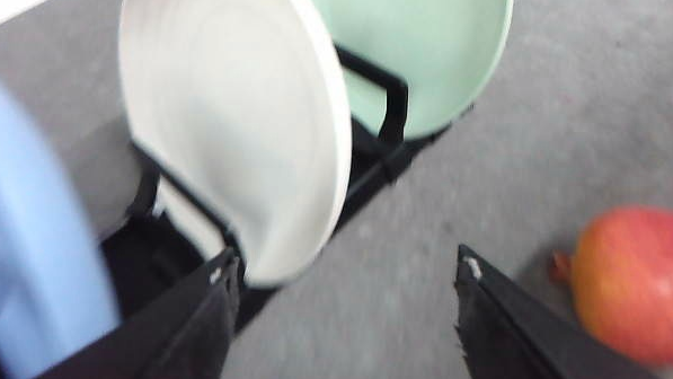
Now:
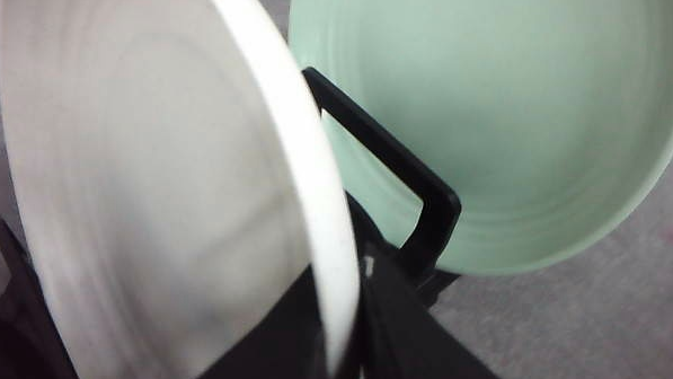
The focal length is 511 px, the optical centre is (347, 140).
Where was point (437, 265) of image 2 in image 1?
[405, 133]
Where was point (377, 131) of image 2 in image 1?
[350, 53]
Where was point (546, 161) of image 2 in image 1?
[457, 50]
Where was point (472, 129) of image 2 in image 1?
[412, 43]
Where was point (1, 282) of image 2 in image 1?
[121, 201]
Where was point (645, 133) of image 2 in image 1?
[500, 13]
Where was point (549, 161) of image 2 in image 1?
[459, 49]
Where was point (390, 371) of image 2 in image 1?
on the gripper
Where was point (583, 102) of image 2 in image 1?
[470, 6]
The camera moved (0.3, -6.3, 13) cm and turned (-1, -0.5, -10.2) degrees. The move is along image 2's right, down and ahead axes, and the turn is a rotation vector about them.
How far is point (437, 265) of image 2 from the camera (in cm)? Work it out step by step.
Same point in image 1: (405, 133)
Lens distortion: small
Without the rotation = (405, 133) rotated by (1, 0.5, 10.2) degrees = (411, 135)
Parallax in y = 135 - 265 = -130 px
Pixels from centre = 135 - 140 = -5 px
Depth = (focal length × move down - pixels from centre × move ahead) / parallax = (511 × (-6.3) - (-5) × 13) / (-130) = (-3219.3 - (-65)) / (-130) = -3154.3 / (-130) = 24.3 cm
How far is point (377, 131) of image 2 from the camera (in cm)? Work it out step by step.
Same point in image 1: (350, 53)
Lens distortion: small
Without the rotation = (350, 53) rotated by (1, 0.5, 10.2) degrees = (371, 46)
Parallax in y = 46 - 131 = -85 px
Pixels from centre = 46 - 140 = -94 px
Depth = (focal length × move down - pixels from centre × move ahead) / parallax = (511 × (-6.3) - (-94) × 13) / (-85) = (-3219.3 - (-1222)) / (-85) = -1997.3 / (-85) = 23.5 cm
